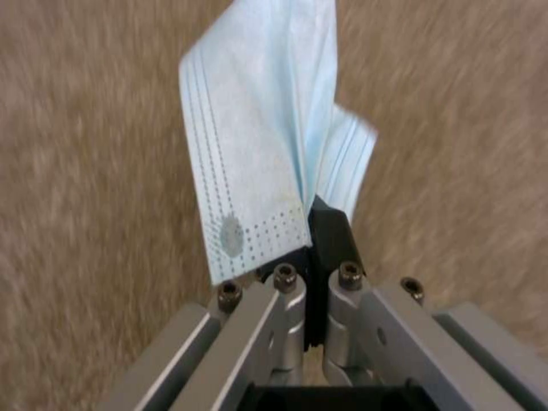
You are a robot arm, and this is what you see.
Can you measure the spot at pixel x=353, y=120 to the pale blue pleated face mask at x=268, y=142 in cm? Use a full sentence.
Taking depth into account, the spot at pixel x=353, y=120 and the pale blue pleated face mask at x=268, y=142 are 4.9 cm apart.
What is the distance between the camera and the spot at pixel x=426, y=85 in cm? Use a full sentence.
The spot at pixel x=426, y=85 appears at a camera distance of 15.7 cm.
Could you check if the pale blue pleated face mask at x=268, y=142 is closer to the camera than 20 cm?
Yes
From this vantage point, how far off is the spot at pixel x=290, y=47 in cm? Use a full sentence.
The camera sees the spot at pixel x=290, y=47 at a depth of 13.7 cm.
